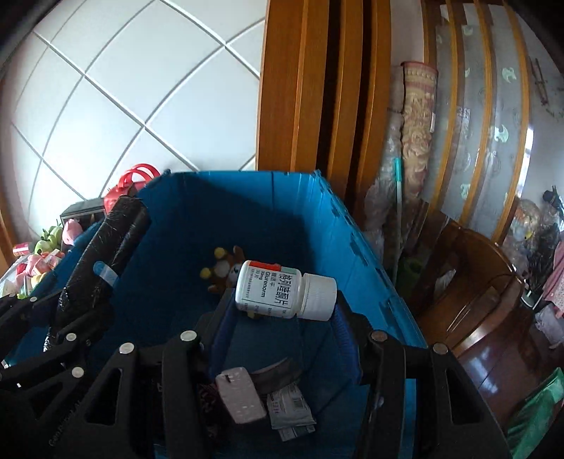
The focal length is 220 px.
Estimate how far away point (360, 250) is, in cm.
24.7
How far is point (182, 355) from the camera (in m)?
0.062
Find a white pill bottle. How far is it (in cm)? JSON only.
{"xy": [275, 290], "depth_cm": 10.3}
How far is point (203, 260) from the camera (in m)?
0.633
